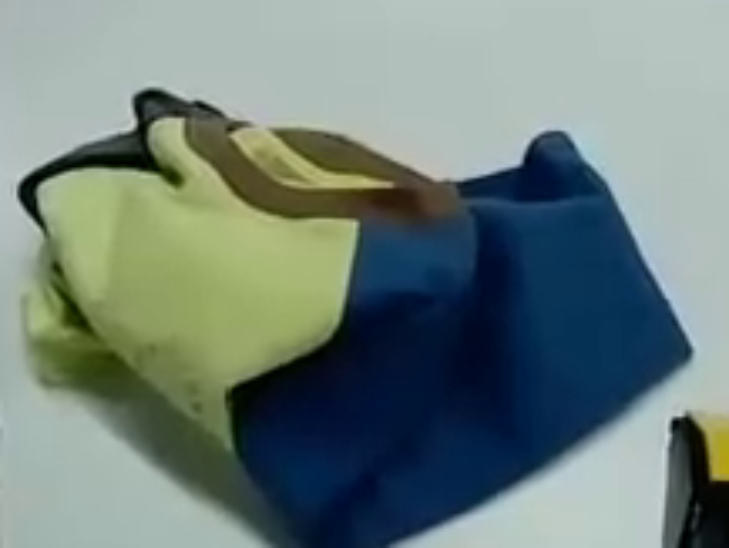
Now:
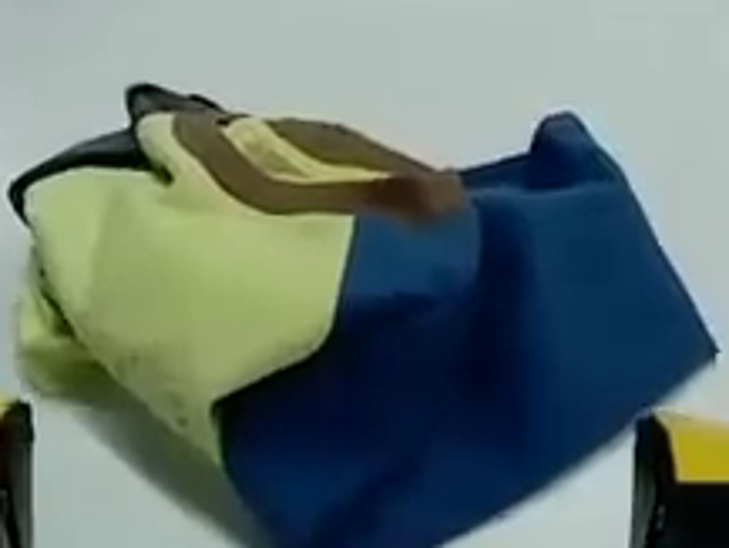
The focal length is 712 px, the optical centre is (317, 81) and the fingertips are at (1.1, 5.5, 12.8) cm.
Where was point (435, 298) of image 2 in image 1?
[431, 296]
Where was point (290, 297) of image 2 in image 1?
[300, 294]
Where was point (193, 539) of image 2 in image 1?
[202, 523]
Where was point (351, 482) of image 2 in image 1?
[353, 467]
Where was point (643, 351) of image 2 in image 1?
[625, 350]
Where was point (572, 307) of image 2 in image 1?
[560, 309]
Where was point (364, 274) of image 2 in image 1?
[367, 273]
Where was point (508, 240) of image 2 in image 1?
[500, 246]
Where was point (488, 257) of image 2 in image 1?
[483, 261]
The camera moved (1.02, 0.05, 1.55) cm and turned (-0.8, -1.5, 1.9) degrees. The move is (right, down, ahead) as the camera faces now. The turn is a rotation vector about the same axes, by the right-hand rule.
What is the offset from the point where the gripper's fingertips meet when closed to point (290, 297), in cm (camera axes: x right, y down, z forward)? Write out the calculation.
Same point in image 1: (300, 294)
Lens distortion: small
With the camera's turn undone = (300, 294) rotated by (0.8, 1.5, -1.9) degrees = (326, 283)
Disparity in x = 326 - 290 = 36 px
Pixels from centre = 326 - 317 = 9 px
Depth = (focal length × move right - pixels from centre × move ahead) / disparity = (712 × 1.02 - 9 × 1.55) / 36 = (726.24 - 13.95) / 36 = 712.29 / 36 = 19.8 cm
Right of the camera ≈ -0.8 cm
Down from the camera ≈ 6.2 cm
From the fingertips = (right, down, depth) - fingertips = (-0.8, 6.2, 19.8) - (1.1, 5.5, 12.8) = (-1.9, 0.7, 7.0) cm
Would the fingertips close on that exact spot? no
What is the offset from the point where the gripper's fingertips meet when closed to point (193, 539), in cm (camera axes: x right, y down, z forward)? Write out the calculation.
Same point in image 1: (202, 523)
Lens distortion: too large to triangulate
Depth ≈ 18.5 cm
Right of the camera ≈ -3.8 cm
Down from the camera ≈ 14.2 cm
From the fingertips = (right, down, depth) - fingertips = (-3.8, 14.2, 18.5) - (1.1, 5.5, 12.8) = (-4.9, 8.7, 5.7) cm
Would the fingertips close on that exact spot? no
